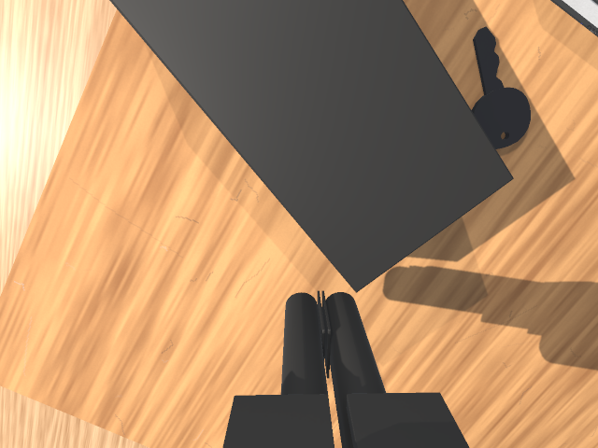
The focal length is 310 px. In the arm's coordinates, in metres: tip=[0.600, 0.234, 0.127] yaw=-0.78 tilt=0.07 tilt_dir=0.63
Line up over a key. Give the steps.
Key: at (497, 98)
Going straight down, the gripper lands at: (313, 273)
Offset right in the picture: about 0.086 m
Offset up in the picture: about 0.088 m
Picture right, in the arm's axes = (cos(yaw), sin(yaw)) = (cos(-0.78), sin(-0.78)) = (0.711, -0.703)
Picture up, in the arm's axes = (-sin(yaw), cos(yaw)) = (0.703, 0.711)
Move = offset right * picture right + offset up * picture up = 0.086 * (0.711, -0.703) + 0.088 * (0.703, 0.711) = (0.123, 0.002) m
Target = tip + move = (0.600, 0.234) + (0.123, 0.002) = (0.723, 0.236) m
Distance to move = sqrt(0.123^2 + 0.002^2) = 0.123 m
Lined up before moving (within 0.02 m)? 0.123 >= 0.02, so no
